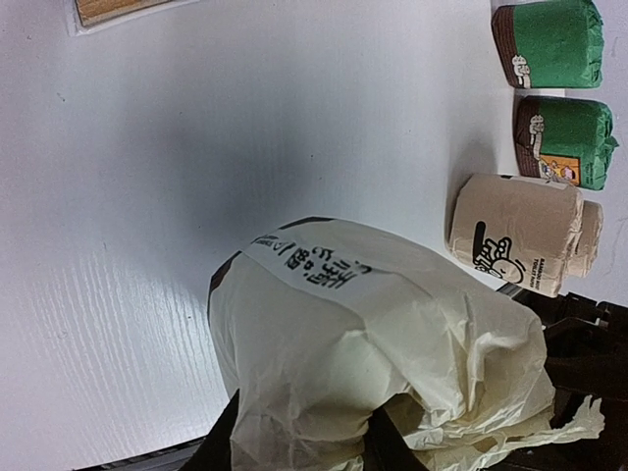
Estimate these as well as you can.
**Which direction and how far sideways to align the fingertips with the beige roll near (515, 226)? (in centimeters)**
right: 18.0

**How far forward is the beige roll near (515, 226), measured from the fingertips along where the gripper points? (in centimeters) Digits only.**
16.4

